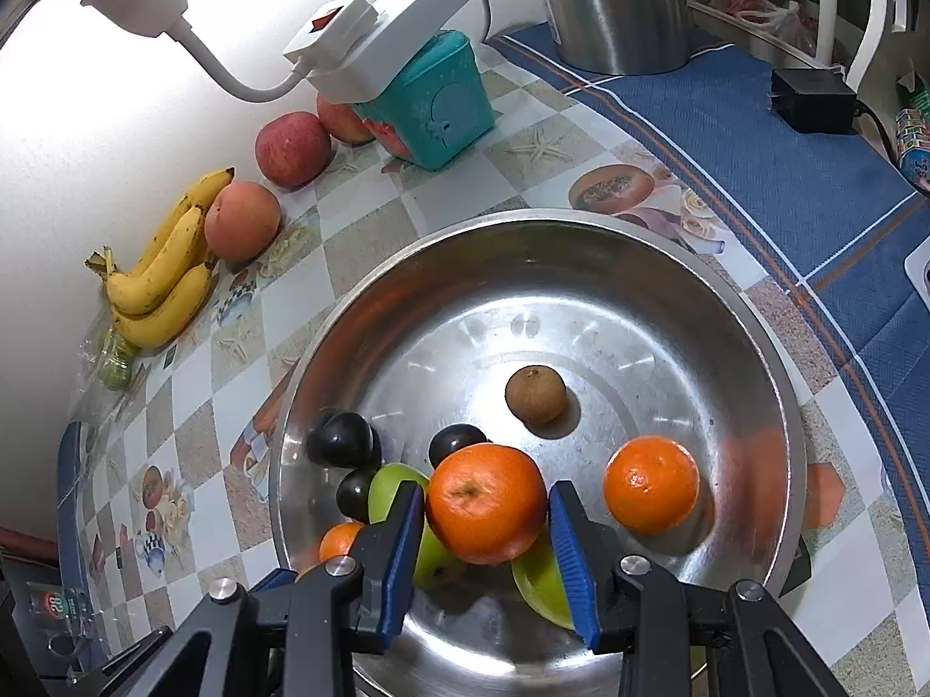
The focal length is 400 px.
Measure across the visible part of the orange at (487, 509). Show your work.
Physical span ≈ 4.0 cm
Opposite edges: (487, 441), (487, 565)
Apparent span = 565 − 441 = 124 px
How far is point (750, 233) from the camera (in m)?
0.164
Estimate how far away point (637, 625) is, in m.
0.061
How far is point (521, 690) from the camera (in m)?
0.132
